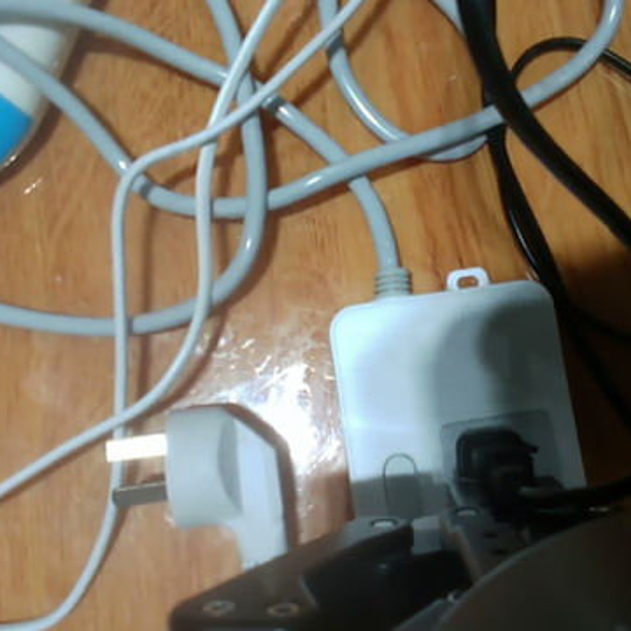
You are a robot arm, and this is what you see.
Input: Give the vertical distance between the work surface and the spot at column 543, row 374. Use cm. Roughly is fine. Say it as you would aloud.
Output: Three centimetres.
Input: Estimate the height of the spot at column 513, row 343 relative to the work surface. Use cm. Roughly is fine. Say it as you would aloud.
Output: Three centimetres.
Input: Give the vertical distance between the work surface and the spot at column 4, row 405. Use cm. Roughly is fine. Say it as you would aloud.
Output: Zero centimetres.
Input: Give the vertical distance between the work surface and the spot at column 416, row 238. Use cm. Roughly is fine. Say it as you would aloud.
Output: Zero centimetres.
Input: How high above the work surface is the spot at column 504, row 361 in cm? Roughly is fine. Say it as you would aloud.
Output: Three centimetres.
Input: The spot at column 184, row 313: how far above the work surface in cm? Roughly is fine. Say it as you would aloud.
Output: Two centimetres.
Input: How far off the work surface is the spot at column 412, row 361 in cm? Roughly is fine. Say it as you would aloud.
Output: Three centimetres.
